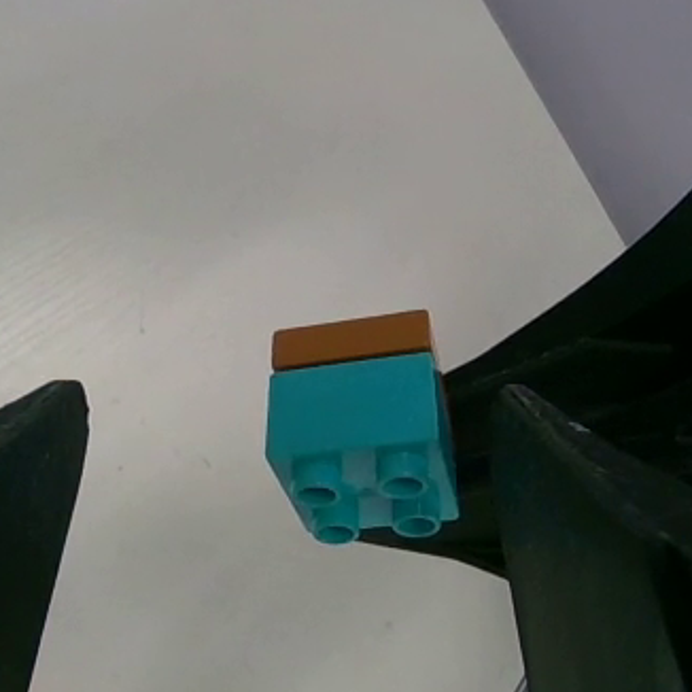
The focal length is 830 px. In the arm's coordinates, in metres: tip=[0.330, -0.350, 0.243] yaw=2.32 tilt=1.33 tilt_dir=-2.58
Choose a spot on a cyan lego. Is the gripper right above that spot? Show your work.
Cyan lego: pixel (361, 446)
Going straight down, the gripper lands at: (268, 404)
Error right in the picture ≈ 0.012 m
Error up in the picture ≈ -0.008 m
Picture right, in the arm's axes = (cos(yaw), sin(yaw)) = (cos(2.32), sin(2.32)) = (-0.681, 0.732)
Picture up, in the arm's axes = (-sin(yaw), cos(yaw)) = (-0.732, -0.681)
Move = error right × picture right + error up × picture up = 0.012 × (-0.681, 0.732) + (-0.008) × (-0.732, -0.681) = (-0.002, 0.014) m
New position = tip + move = (0.330, -0.350) + (-0.002, 0.014) = (0.328, -0.336) m
Distance to move = √((-0.002)² + 0.014²) = 0.014 m
Lined up (within 0.02 m)? 0.014 < 0.02, so yes
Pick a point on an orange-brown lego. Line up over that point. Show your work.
Orange-brown lego: pixel (355, 340)
Going straight down, the gripper lands at: (268, 404)
Error right in the picture ≈ 0.016 m
Error up in the picture ≈ 0.014 m
Picture right, in the arm's axes = (cos(yaw), sin(yaw)) = (cos(2.32), sin(2.32)) = (-0.681, 0.732)
Picture up, in the arm's axes = (-sin(yaw), cos(yaw)) = (-0.732, -0.681)
Move = error right × picture right + error up × picture up = 0.016 × (-0.681, 0.732) + 0.014 × (-0.732, -0.681) = (-0.021, 0.002) m
New position = tip + move = (0.330, -0.350) + (-0.021, 0.002) = (0.309, -0.348) m
Distance to move = √((-0.021)² + 0.002²) = 0.021 m
Already lined up (within 0.02 m)? 0.021 ≥ 0.02, so no
